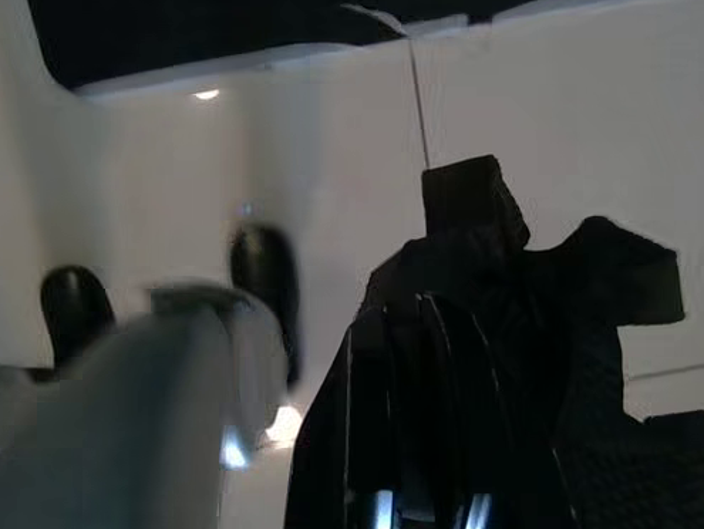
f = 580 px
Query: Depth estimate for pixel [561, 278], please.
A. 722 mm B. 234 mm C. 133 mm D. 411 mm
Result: C
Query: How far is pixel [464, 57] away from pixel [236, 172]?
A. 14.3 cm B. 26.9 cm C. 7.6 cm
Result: B
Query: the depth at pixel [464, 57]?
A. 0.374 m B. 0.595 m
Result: B
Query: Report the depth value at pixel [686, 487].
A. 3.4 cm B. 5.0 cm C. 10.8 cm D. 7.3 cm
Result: C
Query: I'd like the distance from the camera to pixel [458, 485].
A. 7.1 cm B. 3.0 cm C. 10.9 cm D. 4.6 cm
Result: A
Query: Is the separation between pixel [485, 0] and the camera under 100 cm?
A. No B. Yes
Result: B
